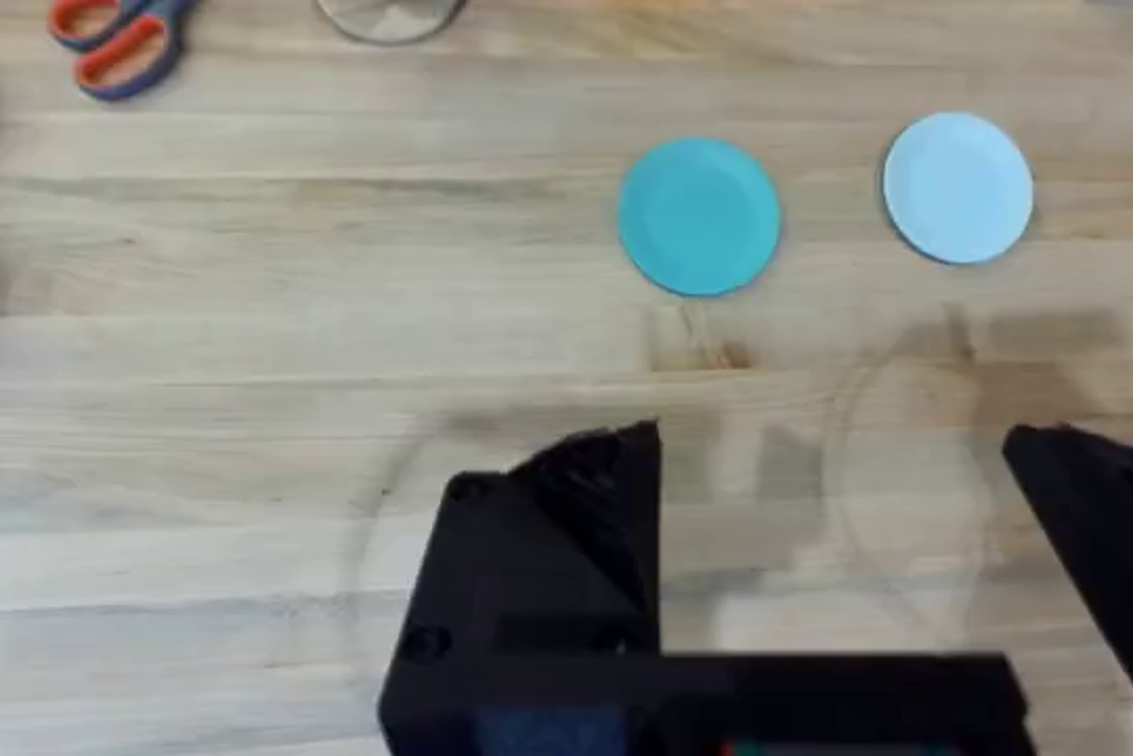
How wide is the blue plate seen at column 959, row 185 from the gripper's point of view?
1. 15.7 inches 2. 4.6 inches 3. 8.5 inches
2
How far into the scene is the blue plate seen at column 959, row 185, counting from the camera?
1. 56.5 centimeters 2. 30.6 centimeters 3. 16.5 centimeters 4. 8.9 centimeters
1
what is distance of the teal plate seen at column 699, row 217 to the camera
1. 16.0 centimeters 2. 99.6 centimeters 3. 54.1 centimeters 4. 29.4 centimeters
3
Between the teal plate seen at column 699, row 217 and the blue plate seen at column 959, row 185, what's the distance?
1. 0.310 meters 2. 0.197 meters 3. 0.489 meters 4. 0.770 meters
2
